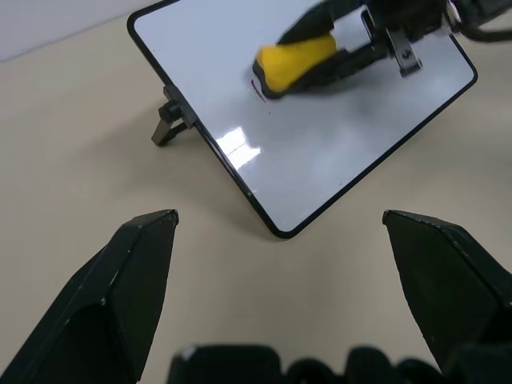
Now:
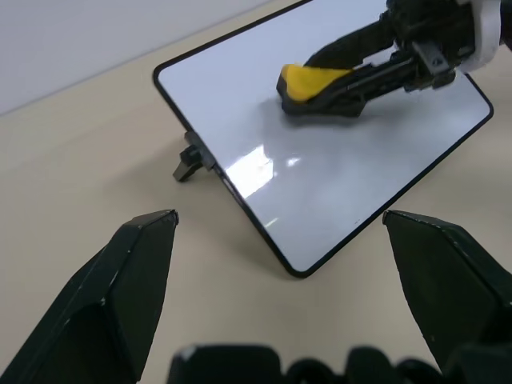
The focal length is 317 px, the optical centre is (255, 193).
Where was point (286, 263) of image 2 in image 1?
[271, 225]
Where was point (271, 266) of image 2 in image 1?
[256, 229]
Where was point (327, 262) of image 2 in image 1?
[312, 223]
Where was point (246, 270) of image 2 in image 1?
[230, 232]
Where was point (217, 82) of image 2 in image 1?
[197, 37]
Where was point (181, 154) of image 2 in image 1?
[159, 109]
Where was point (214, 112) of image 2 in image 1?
[194, 68]
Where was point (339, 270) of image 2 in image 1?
[325, 230]
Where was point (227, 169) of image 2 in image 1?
[210, 128]
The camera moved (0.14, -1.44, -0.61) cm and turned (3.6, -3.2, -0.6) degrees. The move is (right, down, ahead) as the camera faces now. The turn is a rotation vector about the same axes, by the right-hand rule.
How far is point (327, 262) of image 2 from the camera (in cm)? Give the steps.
In image 1: (312, 223)
Lens distortion: small
Without the rotation = (312, 223) rotated by (-3.6, 3.2, 0.6) degrees = (331, 244)
Disparity in y = 244 - 262 = -18 px
Pixels from centre = 244 - 193 = 51 px
Depth = (focal length * move down - pixels from centre * move ahead) / disparity = (317 * (-1.44) - 51 * (-0.61)) / (-18) = (-456.48 - (-31.11)) / (-18) = -425.37 / (-18) = 23.6 cm
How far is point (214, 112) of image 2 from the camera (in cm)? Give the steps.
In image 1: (194, 68)
Lens distortion: small
Without the rotation = (194, 68) rotated by (-3.6, 3.2, 0.6) degrees = (214, 91)
Disparity in y = 91 - 112 = -21 px
Pixels from centre = 91 - 193 = -102 px
Depth = (focal length * move down - pixels from centre * move ahead) / disparity = (317 * (-1.44) - (-102) * (-0.61)) / (-21) = (-456.48 - 62.22) / (-21) = -518.7 / (-21) = 24.7 cm
